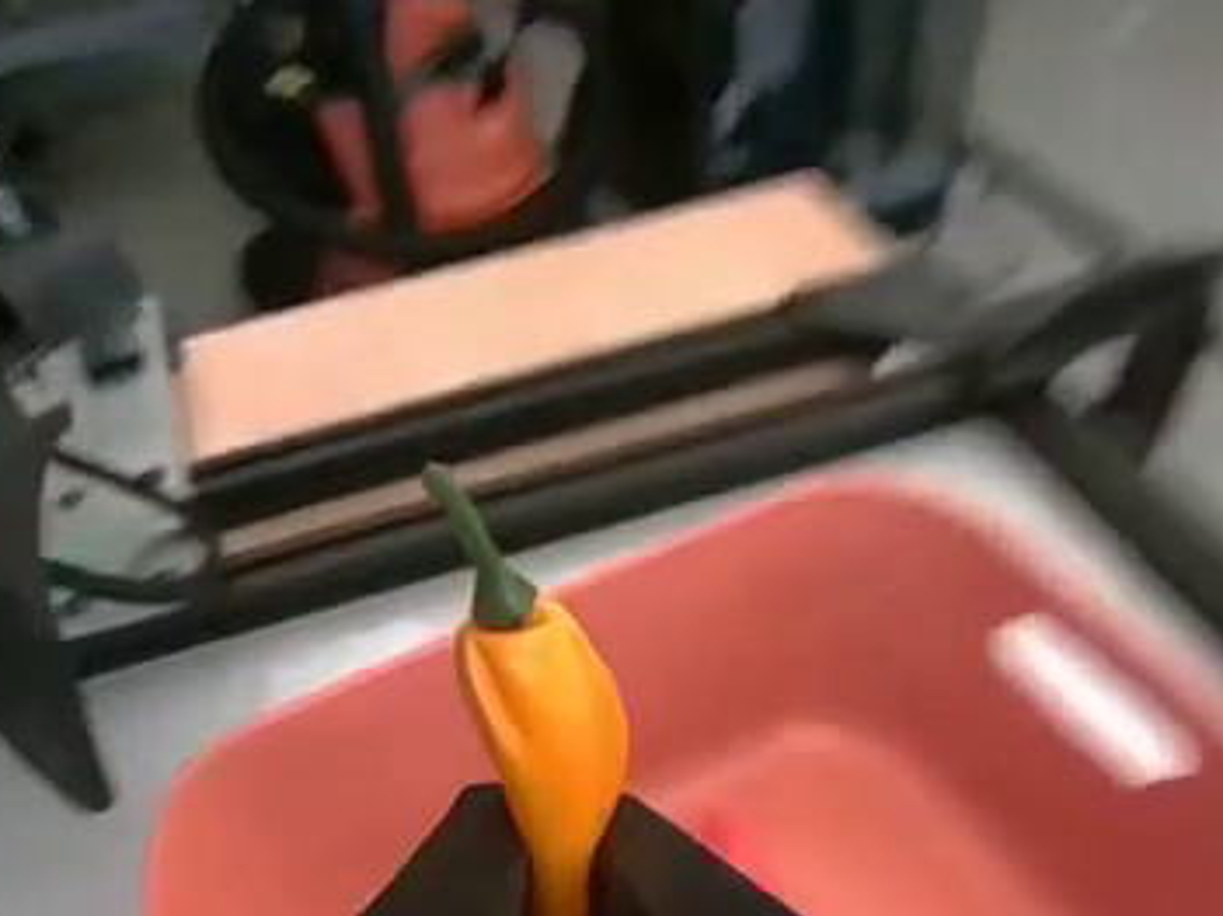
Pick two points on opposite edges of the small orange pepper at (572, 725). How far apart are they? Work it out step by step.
Physical size: about 1.3 cm
Edges: (487, 745), (626, 713)
Size in pixels = sqrt((626 - 487)^2 + (745 - 713)^2) = 143 px
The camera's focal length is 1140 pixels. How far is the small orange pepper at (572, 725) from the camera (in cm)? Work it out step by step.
Distance from the camera = focal length * physical size / size in pixels = 1140 * 1.3 / 143 = 10.4 cm
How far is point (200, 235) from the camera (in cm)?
222.7
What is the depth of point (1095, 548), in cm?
35.4
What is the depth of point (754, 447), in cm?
38.5
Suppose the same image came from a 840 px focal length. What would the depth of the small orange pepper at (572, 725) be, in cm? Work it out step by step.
Distance from the camera = focal length * physical size / size in pixels = 840 * 1.3 / 143 = 7.6 cm
